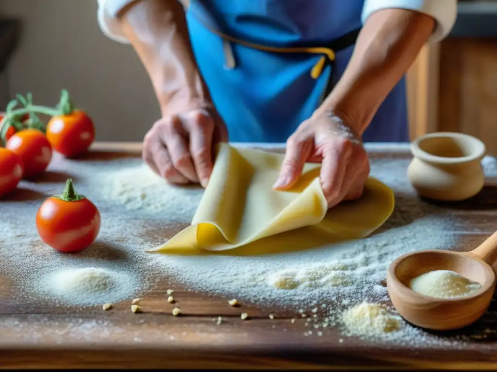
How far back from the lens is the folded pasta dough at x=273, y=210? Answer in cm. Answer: 108.1 cm
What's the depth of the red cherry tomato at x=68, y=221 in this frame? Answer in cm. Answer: 103.5 cm
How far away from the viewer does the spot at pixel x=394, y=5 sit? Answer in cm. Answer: 122.5 cm
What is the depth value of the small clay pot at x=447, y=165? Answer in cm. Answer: 112.4 cm
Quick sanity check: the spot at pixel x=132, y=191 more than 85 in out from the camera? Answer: Nope
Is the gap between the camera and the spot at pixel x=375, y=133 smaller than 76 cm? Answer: Nope
